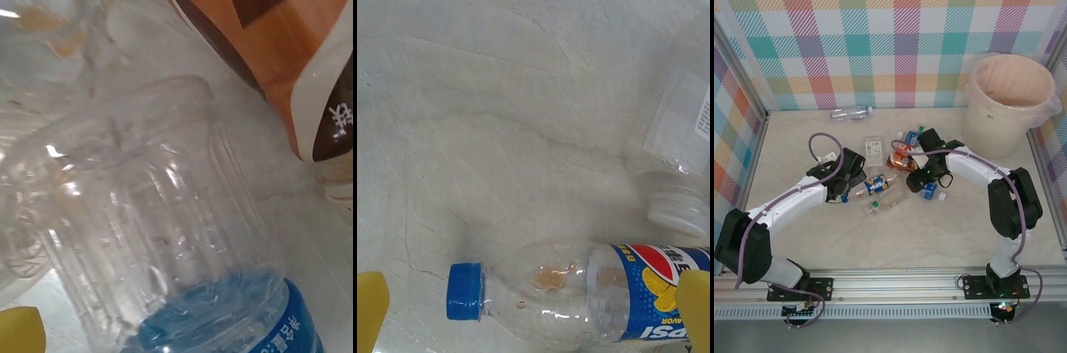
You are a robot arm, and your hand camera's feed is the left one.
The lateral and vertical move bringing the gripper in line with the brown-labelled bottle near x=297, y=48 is 2 centimeters right and 6 centimeters up.
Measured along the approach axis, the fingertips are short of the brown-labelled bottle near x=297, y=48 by 3 centimeters.
